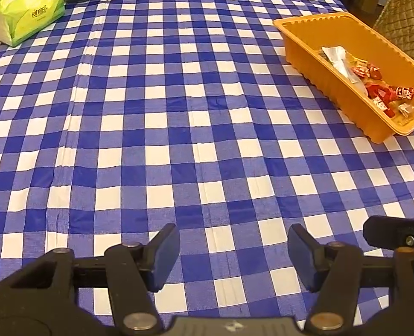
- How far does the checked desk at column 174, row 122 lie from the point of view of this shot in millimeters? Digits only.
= 403
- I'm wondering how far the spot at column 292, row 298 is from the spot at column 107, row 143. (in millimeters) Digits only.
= 271
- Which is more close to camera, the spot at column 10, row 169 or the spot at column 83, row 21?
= spot at column 10, row 169
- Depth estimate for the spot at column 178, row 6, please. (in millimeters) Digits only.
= 599
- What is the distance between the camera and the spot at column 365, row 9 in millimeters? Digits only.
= 2597
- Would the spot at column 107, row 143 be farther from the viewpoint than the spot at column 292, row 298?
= yes
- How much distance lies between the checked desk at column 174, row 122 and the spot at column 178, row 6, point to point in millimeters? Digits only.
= 339
